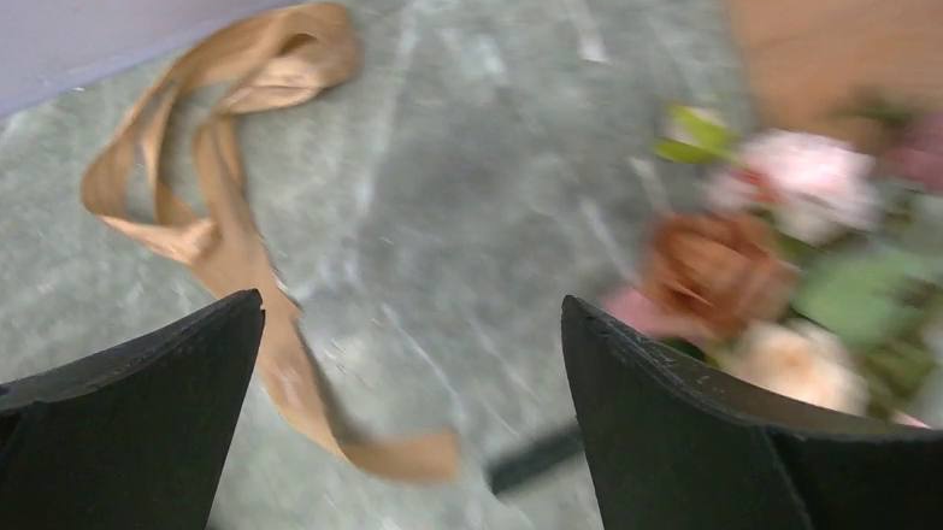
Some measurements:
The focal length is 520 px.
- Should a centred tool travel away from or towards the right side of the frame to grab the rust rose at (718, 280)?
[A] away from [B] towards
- B
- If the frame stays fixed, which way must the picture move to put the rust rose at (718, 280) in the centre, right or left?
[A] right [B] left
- B
